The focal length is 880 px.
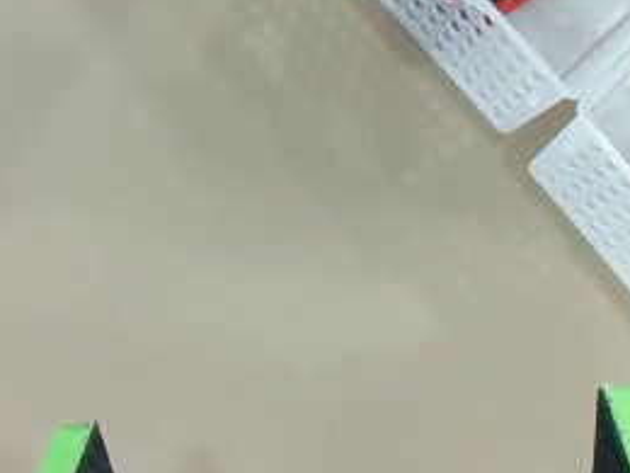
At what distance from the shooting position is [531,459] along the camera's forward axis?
1.414 ft

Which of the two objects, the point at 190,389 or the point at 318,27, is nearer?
the point at 190,389

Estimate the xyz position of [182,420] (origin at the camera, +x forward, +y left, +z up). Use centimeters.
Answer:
(38.8, 5.9, -8.3)

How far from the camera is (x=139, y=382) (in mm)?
387

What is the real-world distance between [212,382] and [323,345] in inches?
2.24

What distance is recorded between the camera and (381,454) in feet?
1.34

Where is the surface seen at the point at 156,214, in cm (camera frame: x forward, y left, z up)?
(41.3, 7.5, 1.0)

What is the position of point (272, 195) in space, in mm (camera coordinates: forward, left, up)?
(433, 21, 20)

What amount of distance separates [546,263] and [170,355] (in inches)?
8.17

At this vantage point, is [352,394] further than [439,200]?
No

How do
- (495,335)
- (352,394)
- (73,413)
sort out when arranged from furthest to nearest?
1. (495,335)
2. (352,394)
3. (73,413)

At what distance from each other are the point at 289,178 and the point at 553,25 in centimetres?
20.5

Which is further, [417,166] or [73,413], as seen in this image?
[417,166]

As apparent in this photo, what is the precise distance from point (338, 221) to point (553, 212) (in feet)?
0.42

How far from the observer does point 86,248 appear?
0.40 m

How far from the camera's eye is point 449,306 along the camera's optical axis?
0.44 meters

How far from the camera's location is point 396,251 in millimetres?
443

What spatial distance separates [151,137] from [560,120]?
0.23m

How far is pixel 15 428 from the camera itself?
0.36m

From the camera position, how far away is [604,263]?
47.8cm

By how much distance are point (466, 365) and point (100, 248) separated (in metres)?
0.19

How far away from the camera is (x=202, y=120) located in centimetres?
43.4

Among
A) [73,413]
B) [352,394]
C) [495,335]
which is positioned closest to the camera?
[73,413]
